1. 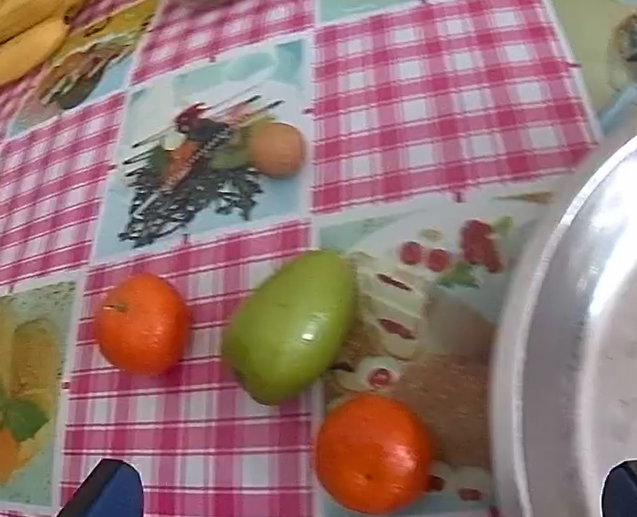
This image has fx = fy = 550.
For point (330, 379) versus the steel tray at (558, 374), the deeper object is point (330, 379).
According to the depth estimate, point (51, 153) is 326 mm from the camera.
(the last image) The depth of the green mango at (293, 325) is 174 mm.
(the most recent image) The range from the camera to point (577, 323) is 163 mm.
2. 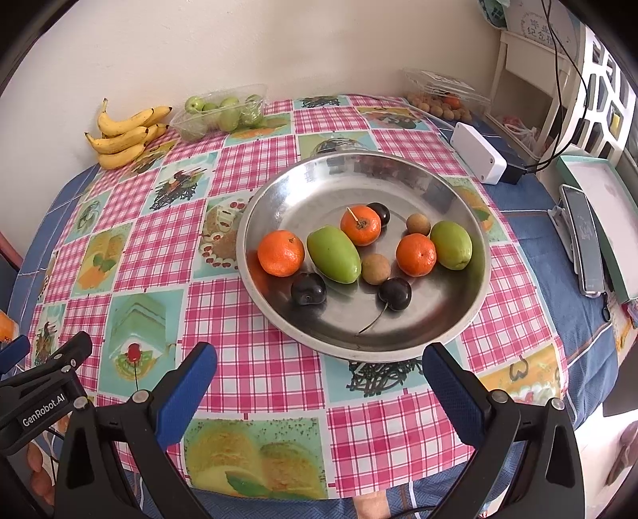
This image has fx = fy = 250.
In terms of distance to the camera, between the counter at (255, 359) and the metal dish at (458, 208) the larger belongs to the metal dish.
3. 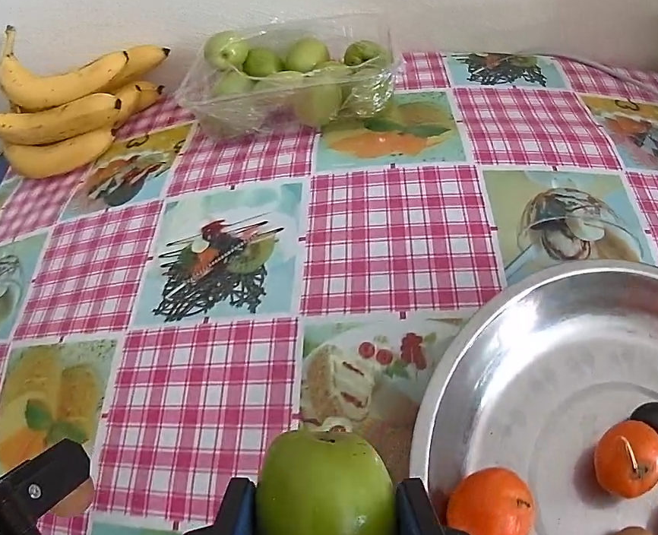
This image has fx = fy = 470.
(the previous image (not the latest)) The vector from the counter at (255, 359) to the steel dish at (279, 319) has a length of 47 mm.
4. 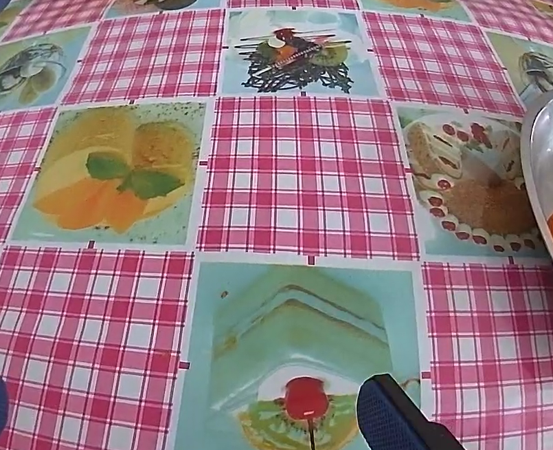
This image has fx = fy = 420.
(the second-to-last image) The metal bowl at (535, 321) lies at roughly 235 mm from the camera.
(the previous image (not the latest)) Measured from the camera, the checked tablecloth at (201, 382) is 265 mm away.
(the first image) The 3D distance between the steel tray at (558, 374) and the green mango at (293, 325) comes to 86 mm.
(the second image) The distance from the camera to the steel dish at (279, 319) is 167 mm.
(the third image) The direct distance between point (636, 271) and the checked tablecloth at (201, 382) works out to 264 mm.
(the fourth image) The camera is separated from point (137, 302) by 207 mm.
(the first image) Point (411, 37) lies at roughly 261 mm from the camera.
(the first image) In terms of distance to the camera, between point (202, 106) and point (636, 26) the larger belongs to point (202, 106).
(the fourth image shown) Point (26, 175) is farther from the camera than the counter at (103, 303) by 50 mm.
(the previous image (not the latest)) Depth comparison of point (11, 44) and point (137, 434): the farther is point (11, 44).
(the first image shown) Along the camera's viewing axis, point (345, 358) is 197 mm out.
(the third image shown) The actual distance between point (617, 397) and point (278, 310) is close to 208 mm.
